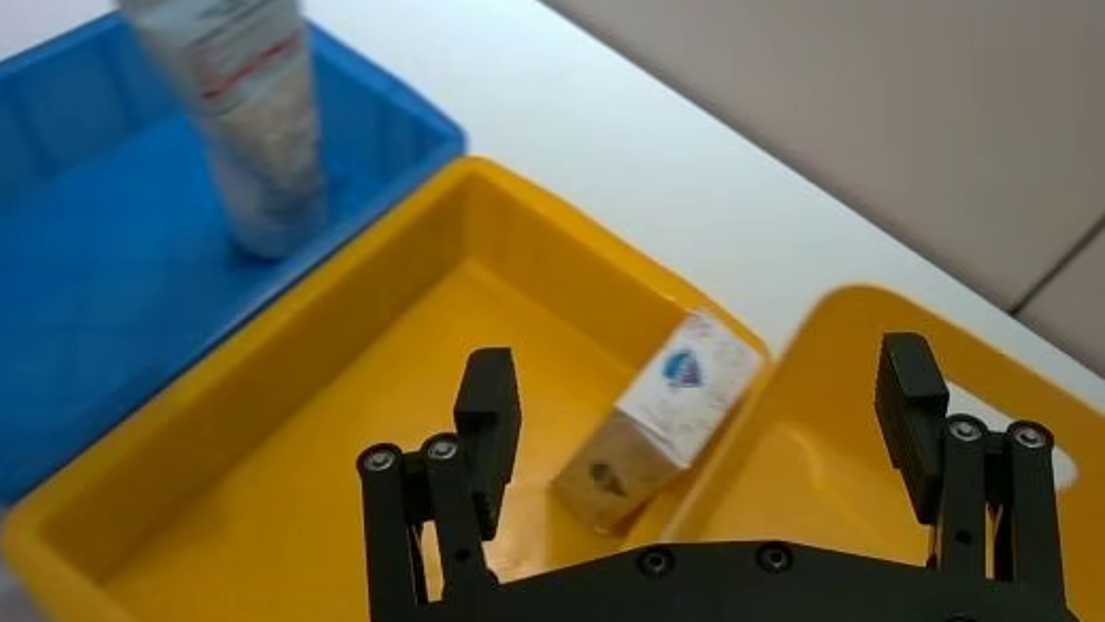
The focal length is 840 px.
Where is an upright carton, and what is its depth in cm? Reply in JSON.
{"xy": [656, 427], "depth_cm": 29.7}
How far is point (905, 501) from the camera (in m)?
0.41
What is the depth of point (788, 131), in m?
0.54
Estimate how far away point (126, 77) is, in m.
0.42
